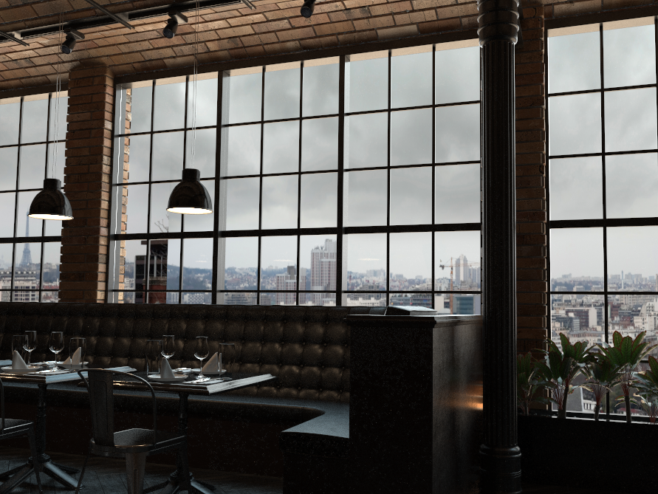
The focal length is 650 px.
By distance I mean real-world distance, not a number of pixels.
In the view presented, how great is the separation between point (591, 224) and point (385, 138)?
1836 mm

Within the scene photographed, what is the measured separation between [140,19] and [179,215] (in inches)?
73.2

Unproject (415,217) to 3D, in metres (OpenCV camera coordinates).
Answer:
(0.73, -0.25, 5.55)

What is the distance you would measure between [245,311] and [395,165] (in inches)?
70.2

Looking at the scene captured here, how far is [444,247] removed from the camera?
544 centimetres

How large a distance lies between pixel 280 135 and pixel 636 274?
10.6ft

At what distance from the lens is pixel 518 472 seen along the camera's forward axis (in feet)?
12.7

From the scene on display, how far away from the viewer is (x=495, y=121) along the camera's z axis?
406 centimetres

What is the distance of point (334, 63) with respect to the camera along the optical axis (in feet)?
19.5

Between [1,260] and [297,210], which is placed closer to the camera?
[297,210]

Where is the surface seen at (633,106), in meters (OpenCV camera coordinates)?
(2.34, -1.08, 5.03)

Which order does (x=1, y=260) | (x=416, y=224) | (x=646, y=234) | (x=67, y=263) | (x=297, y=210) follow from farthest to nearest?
(x=1, y=260), (x=67, y=263), (x=297, y=210), (x=416, y=224), (x=646, y=234)

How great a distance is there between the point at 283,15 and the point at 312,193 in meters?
1.55

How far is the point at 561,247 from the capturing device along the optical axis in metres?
5.12

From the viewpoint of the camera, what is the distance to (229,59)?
6246mm

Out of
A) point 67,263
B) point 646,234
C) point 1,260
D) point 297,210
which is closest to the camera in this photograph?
point 646,234

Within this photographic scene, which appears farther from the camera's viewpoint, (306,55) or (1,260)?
(1,260)

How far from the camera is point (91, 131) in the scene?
6.61 m

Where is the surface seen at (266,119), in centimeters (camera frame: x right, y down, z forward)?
(-58, -119, 614)

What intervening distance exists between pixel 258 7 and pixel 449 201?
7.49ft

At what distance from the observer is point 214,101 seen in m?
6.36

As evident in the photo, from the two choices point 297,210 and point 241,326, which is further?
point 297,210

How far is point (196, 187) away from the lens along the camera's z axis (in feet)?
13.2
